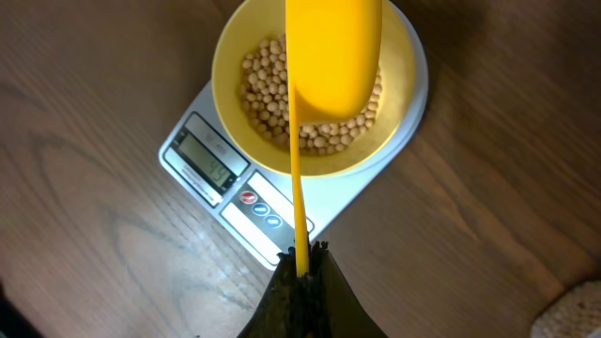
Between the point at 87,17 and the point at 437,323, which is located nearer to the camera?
the point at 437,323

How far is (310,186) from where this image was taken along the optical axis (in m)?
0.243

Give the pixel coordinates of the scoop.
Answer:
(334,47)

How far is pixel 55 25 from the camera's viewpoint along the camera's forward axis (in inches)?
11.82

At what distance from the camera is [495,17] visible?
0.762 ft

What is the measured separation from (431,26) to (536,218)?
0.565 ft

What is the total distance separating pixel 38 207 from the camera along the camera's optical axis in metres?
0.319

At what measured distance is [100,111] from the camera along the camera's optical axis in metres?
0.298

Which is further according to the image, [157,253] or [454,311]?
[157,253]

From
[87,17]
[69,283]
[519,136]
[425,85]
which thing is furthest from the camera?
[69,283]

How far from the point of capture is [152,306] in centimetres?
30.4

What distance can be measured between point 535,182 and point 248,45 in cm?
24.0

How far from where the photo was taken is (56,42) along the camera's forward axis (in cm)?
30.2

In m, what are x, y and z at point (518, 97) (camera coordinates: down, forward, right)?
(-0.054, 0.233, 0.171)

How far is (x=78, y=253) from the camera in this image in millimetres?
315

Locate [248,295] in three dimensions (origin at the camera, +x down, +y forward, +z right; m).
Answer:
(0.120, 0.284, -0.046)

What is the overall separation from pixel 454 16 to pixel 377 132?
0.128m

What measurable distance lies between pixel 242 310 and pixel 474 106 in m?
0.269

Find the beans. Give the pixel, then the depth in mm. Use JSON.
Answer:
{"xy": [263, 84], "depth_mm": 209}

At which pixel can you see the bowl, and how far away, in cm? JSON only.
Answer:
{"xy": [230, 56], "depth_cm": 19.4}
